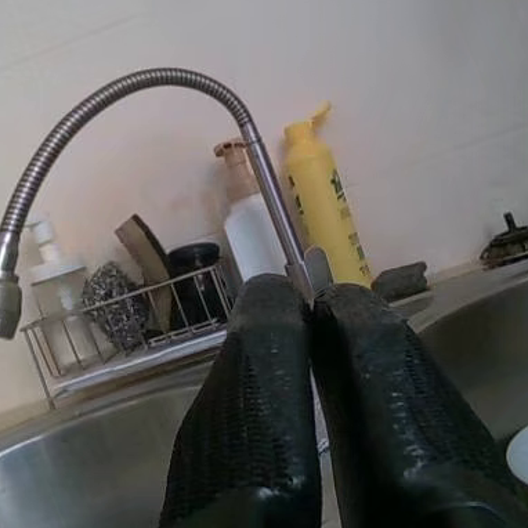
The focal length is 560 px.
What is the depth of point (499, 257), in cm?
52.5
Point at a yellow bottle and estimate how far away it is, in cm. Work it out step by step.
Position in the image: (315, 181)
Opposite edges: (296, 206), (345, 194)
Apparent size = sqrt((345 - 296)**2 + (206 - 194)**2) = 50 px
True size ~ 4.8 cm
Distance = focal length * true size / apparent size = 560 * 4.8 / 50 = 53.8 cm
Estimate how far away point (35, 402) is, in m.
0.574
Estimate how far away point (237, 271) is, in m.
0.535
